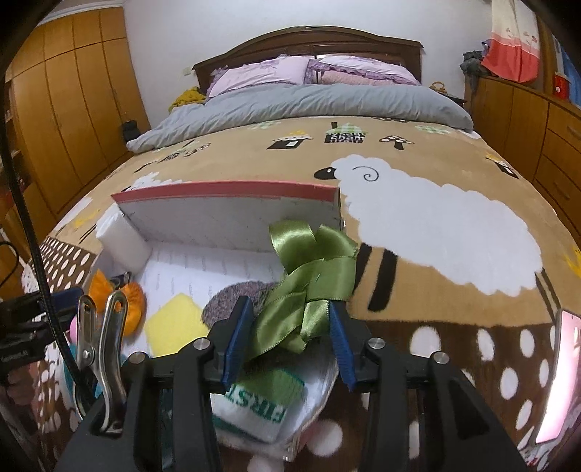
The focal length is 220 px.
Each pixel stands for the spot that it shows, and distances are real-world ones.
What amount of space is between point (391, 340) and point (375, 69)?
1.51 m

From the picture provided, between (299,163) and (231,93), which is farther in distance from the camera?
(231,93)

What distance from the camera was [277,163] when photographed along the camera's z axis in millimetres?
420

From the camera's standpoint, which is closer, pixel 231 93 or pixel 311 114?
pixel 311 114

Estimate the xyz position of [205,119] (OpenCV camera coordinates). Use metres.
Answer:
(-0.378, -0.553, 0.826)

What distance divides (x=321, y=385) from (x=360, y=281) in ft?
0.31

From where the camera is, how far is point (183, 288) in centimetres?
21.0

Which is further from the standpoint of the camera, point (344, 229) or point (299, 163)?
point (299, 163)

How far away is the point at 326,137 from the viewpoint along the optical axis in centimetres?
51.9

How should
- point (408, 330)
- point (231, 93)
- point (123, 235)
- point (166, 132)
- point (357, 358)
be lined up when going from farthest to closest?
1. point (231, 93)
2. point (166, 132)
3. point (123, 235)
4. point (408, 330)
5. point (357, 358)

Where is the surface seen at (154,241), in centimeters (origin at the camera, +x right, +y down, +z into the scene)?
(-19.2, -0.4, 27.2)

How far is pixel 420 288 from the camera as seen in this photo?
16.7 cm

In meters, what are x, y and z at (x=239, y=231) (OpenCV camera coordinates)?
(-0.048, -0.012, 0.207)

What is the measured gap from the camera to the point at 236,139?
2.088 ft

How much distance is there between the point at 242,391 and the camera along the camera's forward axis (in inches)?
4.39

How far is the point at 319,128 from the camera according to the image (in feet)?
1.94

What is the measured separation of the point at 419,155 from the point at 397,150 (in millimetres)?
51

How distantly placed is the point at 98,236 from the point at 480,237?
45.4 cm

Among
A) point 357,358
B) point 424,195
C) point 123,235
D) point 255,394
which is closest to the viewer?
point 357,358

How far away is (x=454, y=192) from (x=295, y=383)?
34.9cm

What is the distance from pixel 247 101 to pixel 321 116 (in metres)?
0.36

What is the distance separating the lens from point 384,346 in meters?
0.07

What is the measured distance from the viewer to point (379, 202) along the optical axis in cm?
27.4
